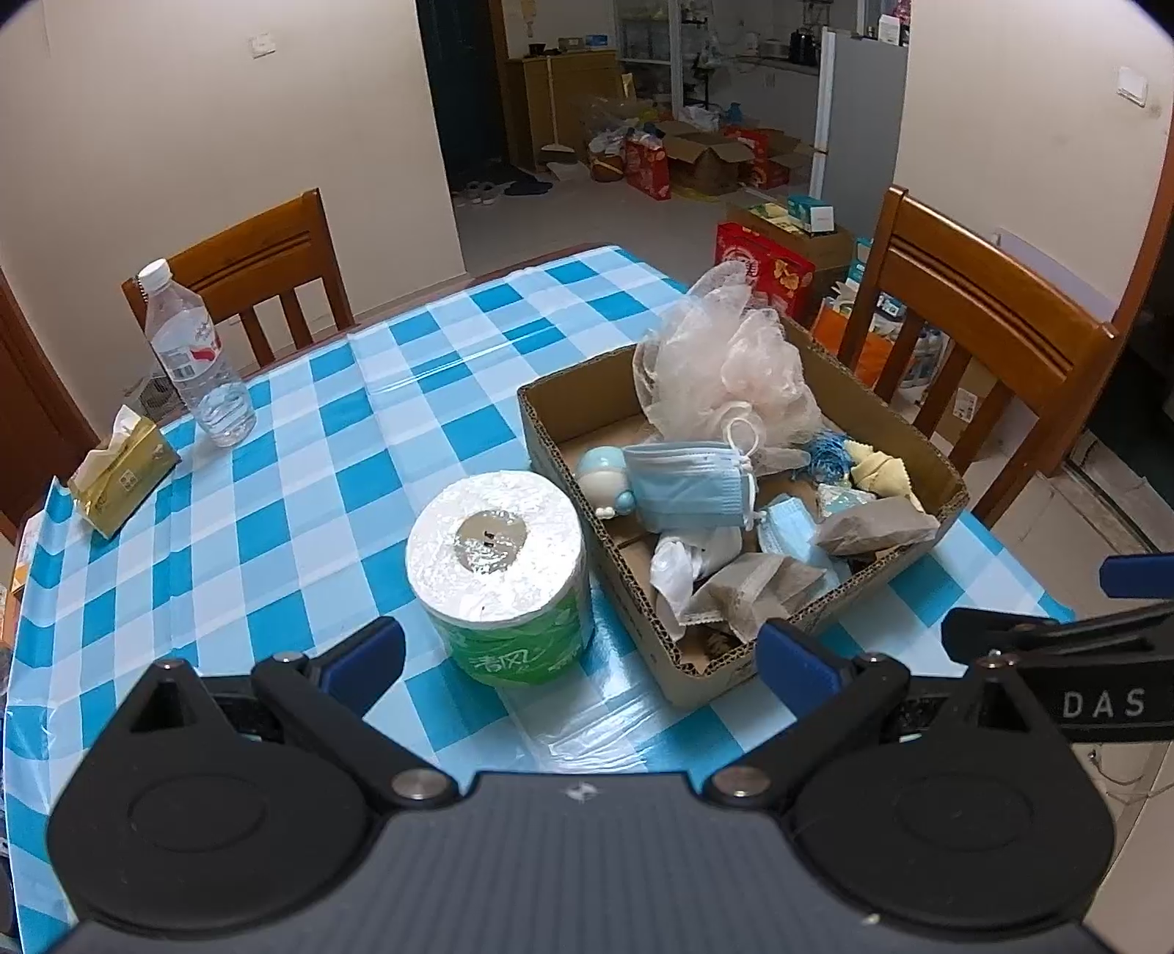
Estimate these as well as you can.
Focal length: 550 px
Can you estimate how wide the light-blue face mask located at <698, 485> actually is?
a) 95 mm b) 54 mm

b

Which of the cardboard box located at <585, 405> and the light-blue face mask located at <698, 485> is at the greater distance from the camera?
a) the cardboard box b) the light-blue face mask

a

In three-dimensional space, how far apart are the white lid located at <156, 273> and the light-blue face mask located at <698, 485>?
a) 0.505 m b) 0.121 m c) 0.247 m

a

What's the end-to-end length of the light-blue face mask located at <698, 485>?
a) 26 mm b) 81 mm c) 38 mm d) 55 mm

b

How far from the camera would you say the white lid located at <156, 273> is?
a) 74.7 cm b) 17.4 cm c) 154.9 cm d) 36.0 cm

d

